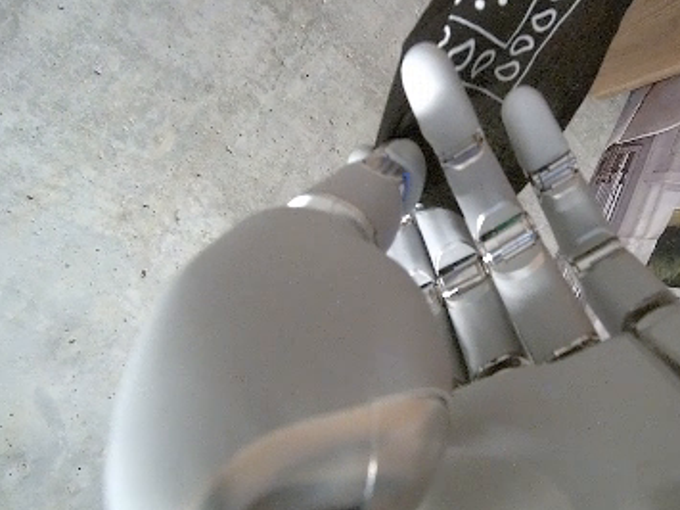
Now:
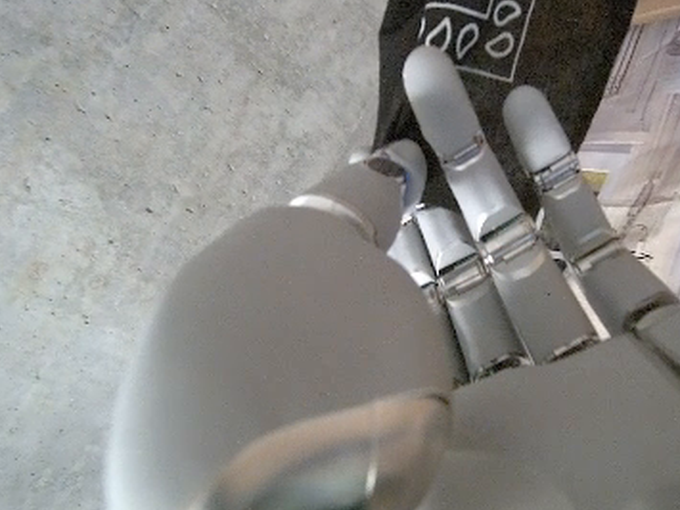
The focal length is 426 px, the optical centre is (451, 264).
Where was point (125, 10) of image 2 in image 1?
[274, 61]
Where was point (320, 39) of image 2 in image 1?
hidden
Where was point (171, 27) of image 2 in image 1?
[311, 75]
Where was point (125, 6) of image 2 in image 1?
[275, 57]
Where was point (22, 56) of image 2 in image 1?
[188, 102]
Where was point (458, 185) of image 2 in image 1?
moved
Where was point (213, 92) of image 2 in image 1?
[341, 134]
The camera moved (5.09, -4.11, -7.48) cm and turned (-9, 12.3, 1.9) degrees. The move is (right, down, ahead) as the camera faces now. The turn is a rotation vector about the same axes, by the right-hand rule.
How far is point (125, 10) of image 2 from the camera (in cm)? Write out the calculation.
In image 1: (274, 61)
Lens distortion: small, but non-square pixels can throw off triangulation
Estimated depth: about 62.7 cm
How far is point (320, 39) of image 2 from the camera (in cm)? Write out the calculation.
In image 1: hidden, so can't triangulate
Estimated depth: about 78.1 cm
